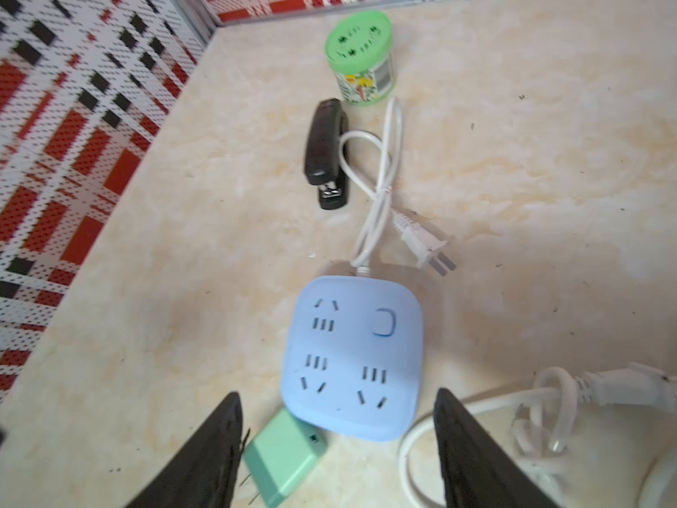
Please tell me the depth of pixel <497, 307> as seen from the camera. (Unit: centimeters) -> Maybe 20.9 cm.
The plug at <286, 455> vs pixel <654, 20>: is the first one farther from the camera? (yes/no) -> No
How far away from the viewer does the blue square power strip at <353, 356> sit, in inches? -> 7.8 in or so.
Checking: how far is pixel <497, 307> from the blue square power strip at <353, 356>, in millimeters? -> Close to 109 mm.
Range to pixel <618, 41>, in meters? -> Its depth is about 0.247 m.
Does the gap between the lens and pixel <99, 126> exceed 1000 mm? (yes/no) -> No
